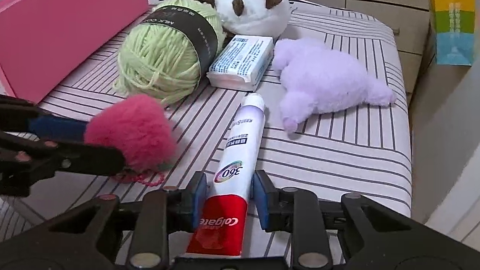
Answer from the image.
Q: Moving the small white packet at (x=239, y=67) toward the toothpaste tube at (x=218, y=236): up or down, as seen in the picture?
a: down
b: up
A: a: down
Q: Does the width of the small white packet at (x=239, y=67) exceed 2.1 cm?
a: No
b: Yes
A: b: Yes
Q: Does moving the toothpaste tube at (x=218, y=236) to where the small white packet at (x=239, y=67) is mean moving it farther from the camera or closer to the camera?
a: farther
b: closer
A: a: farther
